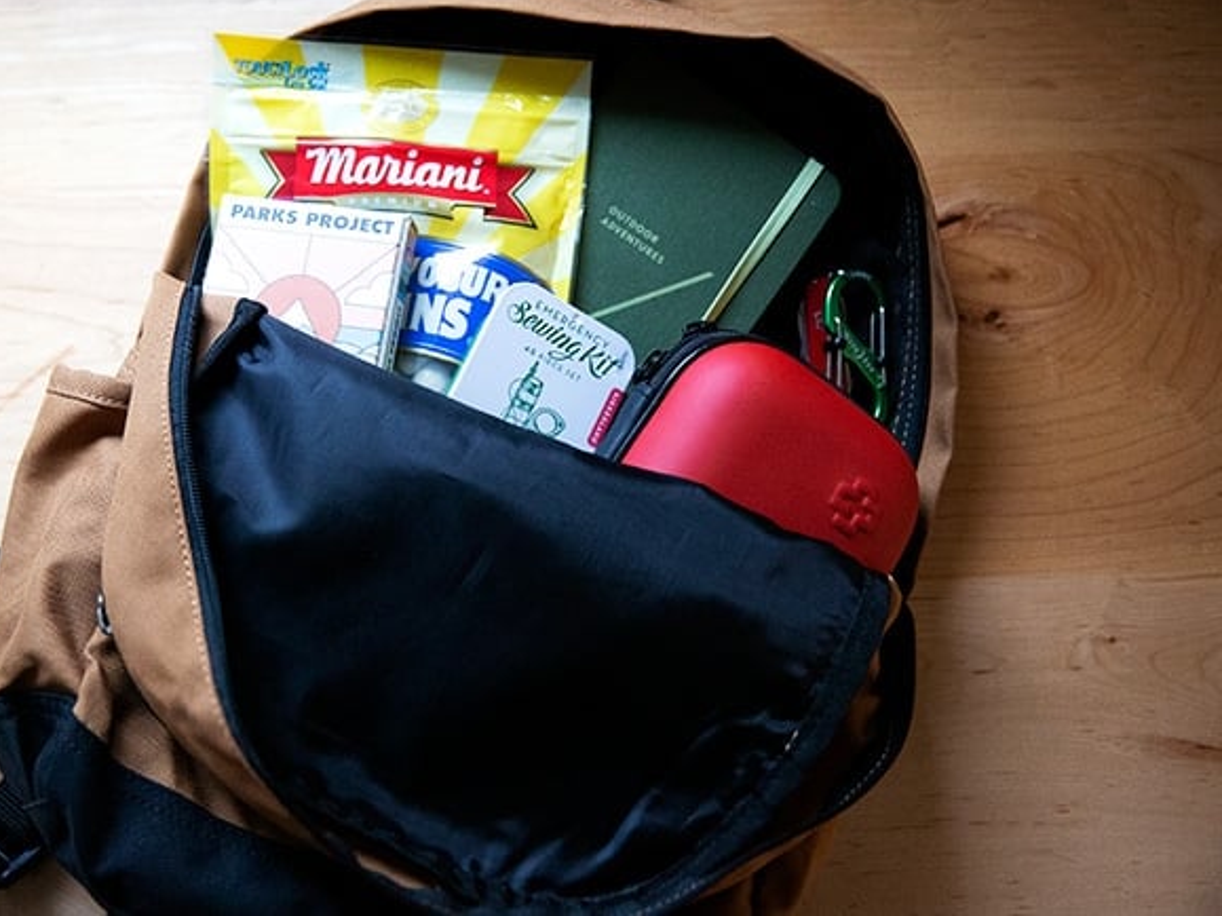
Prompt: how far away is the dried fruit package from the camera in this shot
A rough figure will do.
Response: about 92 cm

Prompt: How wide is the green notebook where the fingers would close on it? A rough figure will do.
Response: about 12 cm

Prompt: What does the green carabiner at [851, 340] measure lengthwise? A rough figure will do.
Response: about 7 cm

Prompt: Confirm or deny: the dried fruit package is wider than 8 cm. (Y/N)
Response: Y

Prompt: Tell me how far into the scene the black backpack flap sits, measured from the camera. A rough figure will do.
Response: about 79 cm

